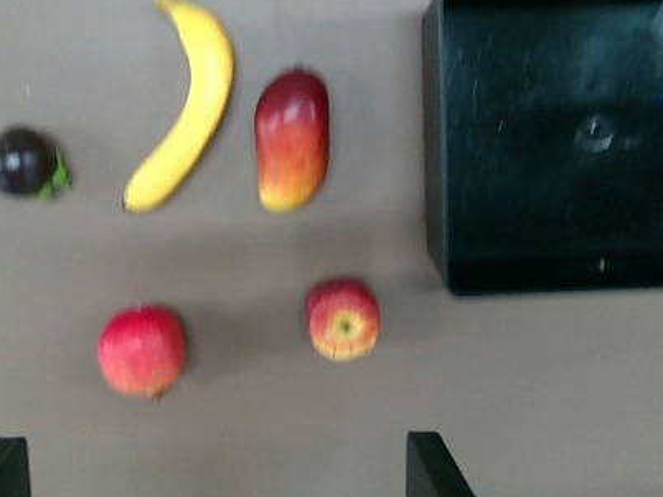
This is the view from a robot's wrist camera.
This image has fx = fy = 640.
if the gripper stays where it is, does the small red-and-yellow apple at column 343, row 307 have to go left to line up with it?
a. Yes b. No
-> a. Yes
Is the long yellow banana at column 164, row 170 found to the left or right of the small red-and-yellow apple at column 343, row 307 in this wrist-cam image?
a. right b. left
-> b. left
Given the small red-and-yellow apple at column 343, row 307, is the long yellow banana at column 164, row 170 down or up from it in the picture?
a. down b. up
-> b. up
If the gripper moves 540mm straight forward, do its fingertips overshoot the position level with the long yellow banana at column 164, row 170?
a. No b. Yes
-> b. Yes
